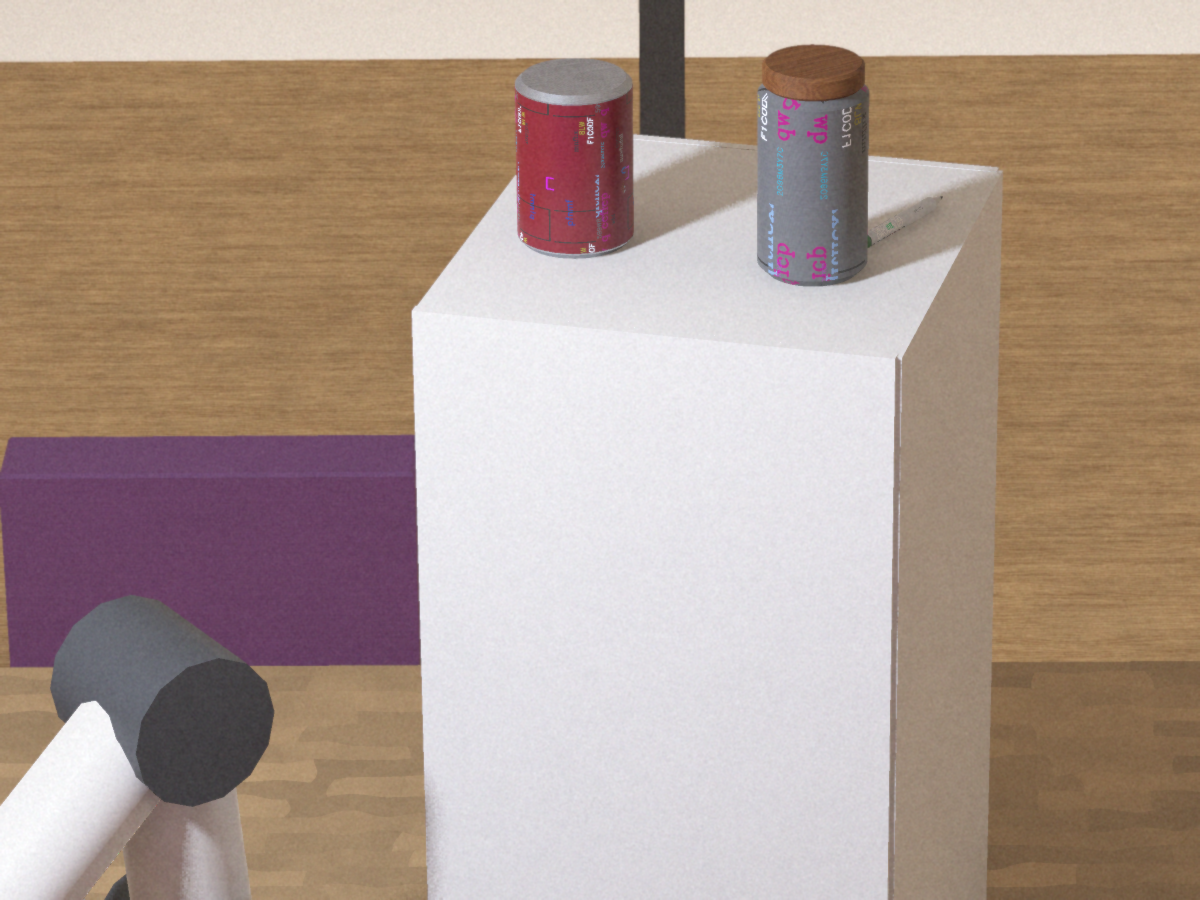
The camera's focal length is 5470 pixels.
The distance between the camera and the jar at pixel (812, 165) comes out to 336 cm.
The distance between the camera and the pen at pixel (902, 219) comes out to 348 cm.
The distance between the camera and the can at pixel (574, 158) comes out to 341 cm.
The distance between the camera and the spot at pixel (280, 483) comes out to 587 cm.
The distance between the camera and the spot at pixel (975, 895) comes out to 376 cm.
The distance between the camera and the spot at pixel (996, 749) comes out to 401 cm.
The depth of the spot at pixel (885, 555) is 335 cm.
